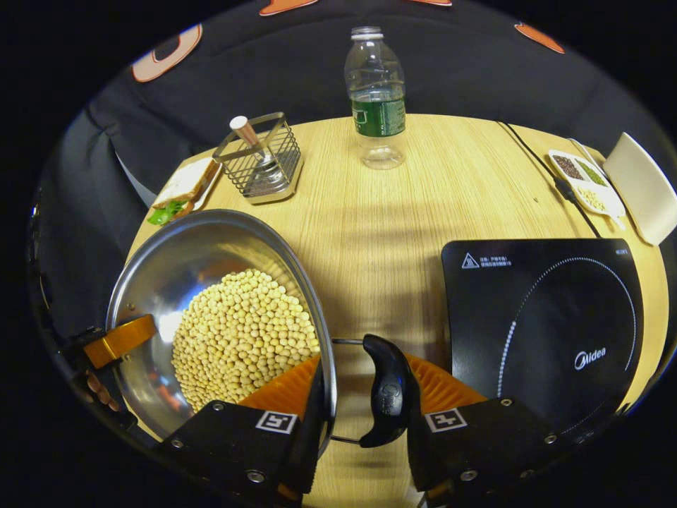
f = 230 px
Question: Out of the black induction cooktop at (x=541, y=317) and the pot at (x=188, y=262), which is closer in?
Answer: the black induction cooktop

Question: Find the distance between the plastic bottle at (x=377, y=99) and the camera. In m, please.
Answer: 0.177 m

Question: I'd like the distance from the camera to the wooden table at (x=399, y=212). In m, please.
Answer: 0.239 m

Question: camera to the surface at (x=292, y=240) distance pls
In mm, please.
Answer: 249 mm

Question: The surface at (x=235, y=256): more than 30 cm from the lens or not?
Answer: nope

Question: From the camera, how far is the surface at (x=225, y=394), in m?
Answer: 0.146 m

